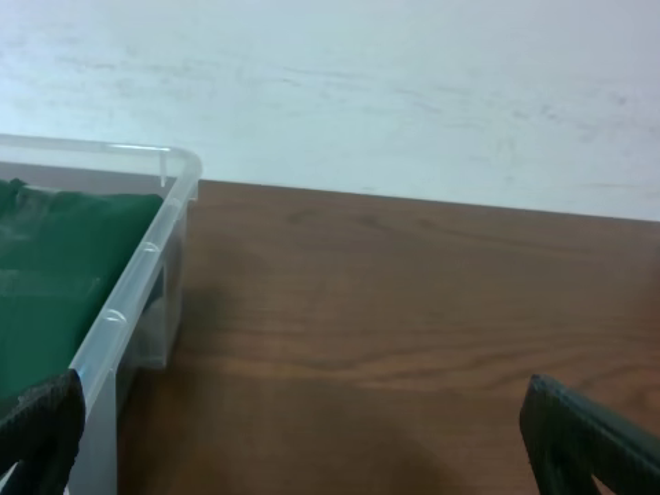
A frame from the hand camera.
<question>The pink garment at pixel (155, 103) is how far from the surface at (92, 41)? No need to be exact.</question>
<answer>I don't see a pink garment.</answer>
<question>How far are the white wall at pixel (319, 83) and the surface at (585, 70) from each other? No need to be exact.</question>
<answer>33 cm</answer>
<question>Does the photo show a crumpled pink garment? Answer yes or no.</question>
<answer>No</answer>
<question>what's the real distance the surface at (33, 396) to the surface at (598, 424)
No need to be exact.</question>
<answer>Straight line: 10 cm.</answer>
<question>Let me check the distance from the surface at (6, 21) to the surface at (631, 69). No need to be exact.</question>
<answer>Around 75 cm.</answer>
